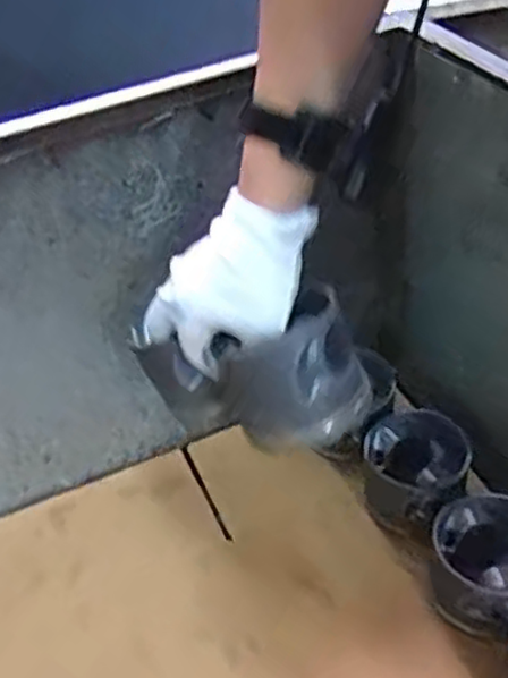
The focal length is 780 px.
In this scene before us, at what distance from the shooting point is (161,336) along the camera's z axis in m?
0.550

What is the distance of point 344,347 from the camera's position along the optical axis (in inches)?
19.25

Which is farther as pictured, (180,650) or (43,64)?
(43,64)

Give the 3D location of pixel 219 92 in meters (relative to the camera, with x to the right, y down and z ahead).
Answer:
(-0.026, -0.188, 0.590)

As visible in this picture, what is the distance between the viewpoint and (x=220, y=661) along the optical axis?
65.3 cm

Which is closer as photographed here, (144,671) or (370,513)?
(144,671)

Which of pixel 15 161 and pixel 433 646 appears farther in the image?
pixel 433 646

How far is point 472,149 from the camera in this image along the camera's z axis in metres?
0.604

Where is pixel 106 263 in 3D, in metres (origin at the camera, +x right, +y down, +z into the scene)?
(-0.123, -0.063, 0.644)

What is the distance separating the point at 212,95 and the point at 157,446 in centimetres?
36.8

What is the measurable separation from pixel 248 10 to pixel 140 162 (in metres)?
0.729

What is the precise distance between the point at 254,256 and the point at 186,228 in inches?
7.42

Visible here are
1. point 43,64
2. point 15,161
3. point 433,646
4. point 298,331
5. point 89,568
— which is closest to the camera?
point 298,331

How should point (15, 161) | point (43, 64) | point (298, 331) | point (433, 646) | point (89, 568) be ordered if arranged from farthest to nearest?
point (43, 64) > point (89, 568) > point (433, 646) > point (15, 161) > point (298, 331)

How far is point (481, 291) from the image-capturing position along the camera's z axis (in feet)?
2.118

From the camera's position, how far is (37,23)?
1082mm

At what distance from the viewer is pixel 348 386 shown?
1.631ft

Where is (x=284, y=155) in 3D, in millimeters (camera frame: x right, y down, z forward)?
(18, -109, 461)

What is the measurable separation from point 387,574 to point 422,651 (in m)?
0.067

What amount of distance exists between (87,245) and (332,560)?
348mm

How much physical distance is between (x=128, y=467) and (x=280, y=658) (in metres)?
0.240

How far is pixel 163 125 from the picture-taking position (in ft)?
1.929

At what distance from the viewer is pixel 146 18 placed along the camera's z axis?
3.804 ft
